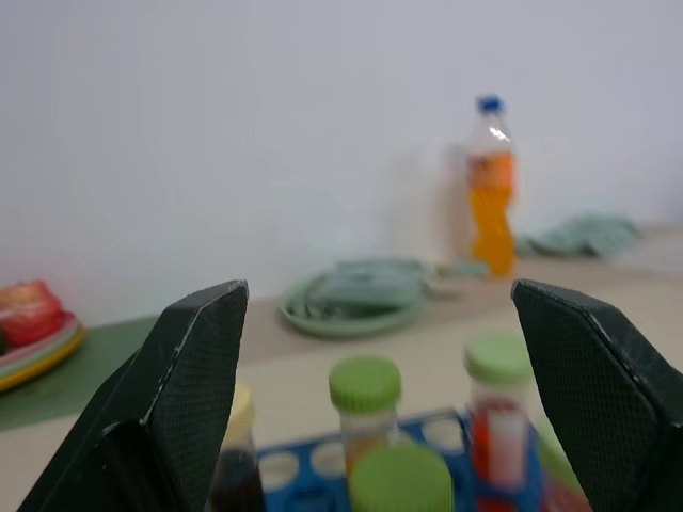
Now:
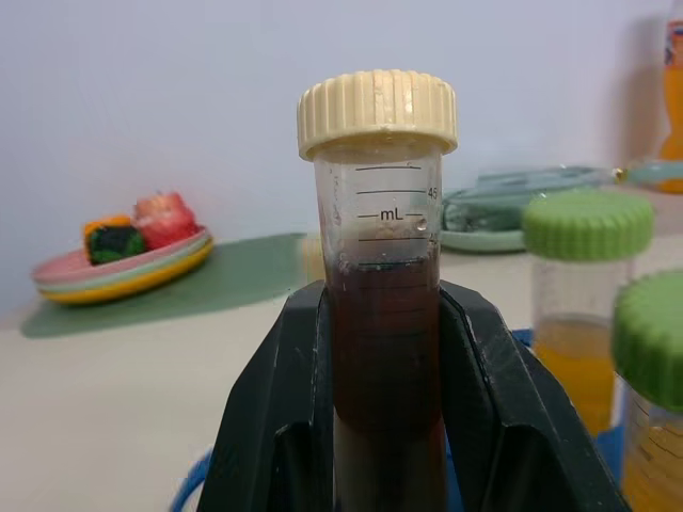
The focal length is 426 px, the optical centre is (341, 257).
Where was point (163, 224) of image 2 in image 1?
[26, 316]
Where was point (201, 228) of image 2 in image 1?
[69, 316]
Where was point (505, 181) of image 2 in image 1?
[357, 270]
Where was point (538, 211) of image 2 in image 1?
[335, 385]
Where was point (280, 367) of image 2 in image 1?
on the gripper
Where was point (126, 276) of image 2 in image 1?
out of view
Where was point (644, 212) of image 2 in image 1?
[393, 385]
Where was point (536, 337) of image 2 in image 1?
[344, 456]
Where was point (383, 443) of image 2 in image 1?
out of view
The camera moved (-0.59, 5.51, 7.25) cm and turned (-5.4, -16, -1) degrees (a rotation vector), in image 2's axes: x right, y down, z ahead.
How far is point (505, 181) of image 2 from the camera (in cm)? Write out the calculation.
Same point in image 1: (357, 270)
Lens distortion: small
With the camera's turn undone = (357, 270) rotated by (5.4, 16, 1) degrees = (481, 231)
Parallax in y = 231 − 181 = 50 px
Pixels from centre = 231 − 257 = -26 px
Depth = (focal length × move down − pixels from centre × move ahead) / parallax = (426 × 5.51 − (-26) × 7.25) / 50 = (2347.26 − (-188.5)) / 50 = 2535.76 / 50 = 50.7 cm
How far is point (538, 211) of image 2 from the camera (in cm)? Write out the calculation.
Same point in image 1: (335, 385)
Lens distortion: small
With the camera's turn undone = (335, 385) rotated by (5.4, 16, 1) degrees = (453, 347)
Parallax in y = 347 − 211 = 136 px
Pixels from centre = 347 − 257 = 90 px
Depth = (focal length × move down − pixels from centre × move ahead) / parallax = (426 × 5.51 − 90 × 7.25) / 136 = (2347.26 − 652.5) / 136 = 1694.76 / 136 = 12.5 cm
